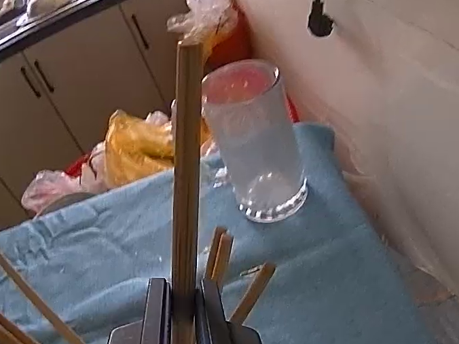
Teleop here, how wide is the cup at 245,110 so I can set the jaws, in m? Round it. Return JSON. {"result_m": 0.07}
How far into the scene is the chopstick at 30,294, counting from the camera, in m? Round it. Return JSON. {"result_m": 0.24}
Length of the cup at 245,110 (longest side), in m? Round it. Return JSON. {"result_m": 0.17}
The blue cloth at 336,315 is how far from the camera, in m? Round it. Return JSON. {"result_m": 0.33}
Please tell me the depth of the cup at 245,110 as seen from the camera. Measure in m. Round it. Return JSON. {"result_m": 0.35}
